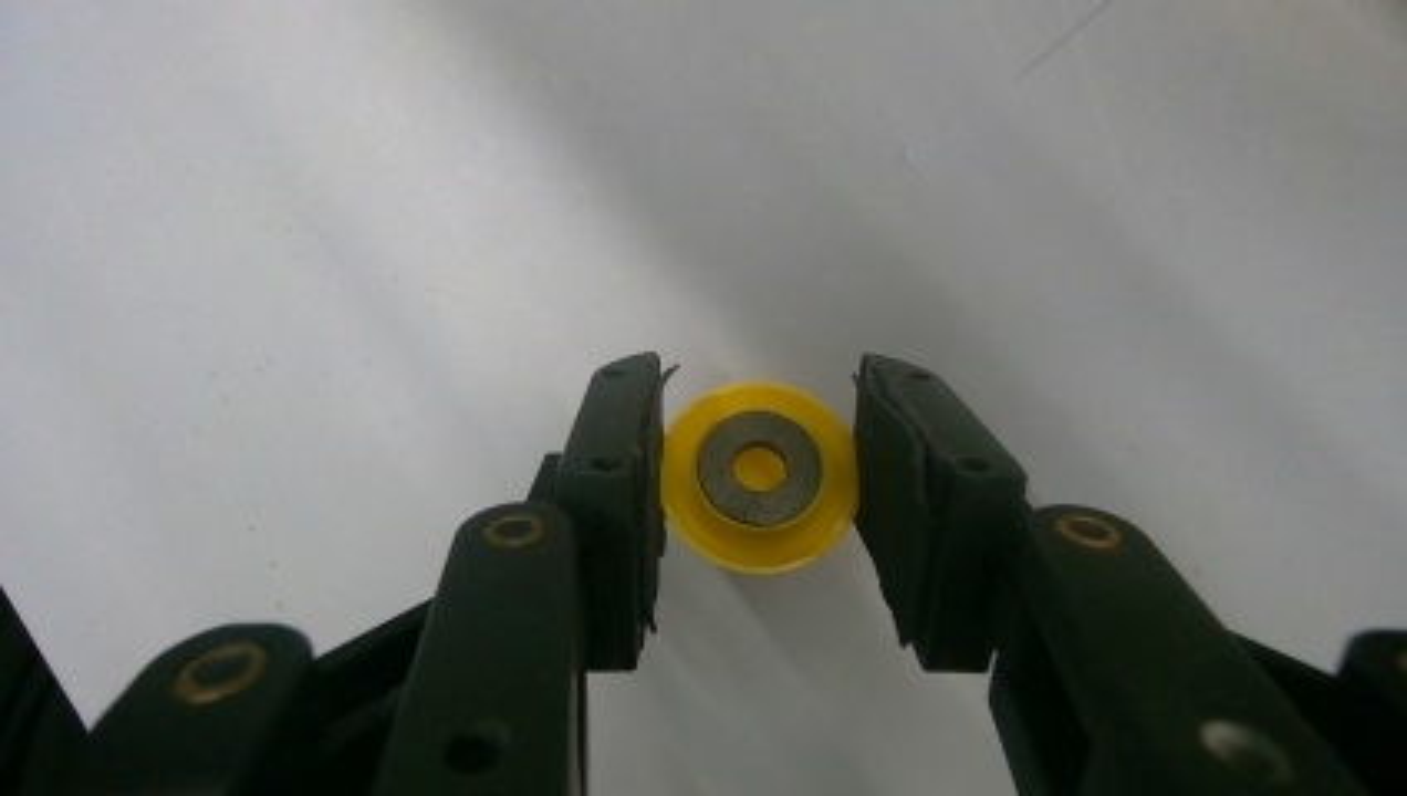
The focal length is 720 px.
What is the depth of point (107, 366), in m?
0.139
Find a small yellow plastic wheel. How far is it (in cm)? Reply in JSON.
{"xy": [758, 479], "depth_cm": 8.7}
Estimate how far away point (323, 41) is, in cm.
15.2
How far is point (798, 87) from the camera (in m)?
0.146
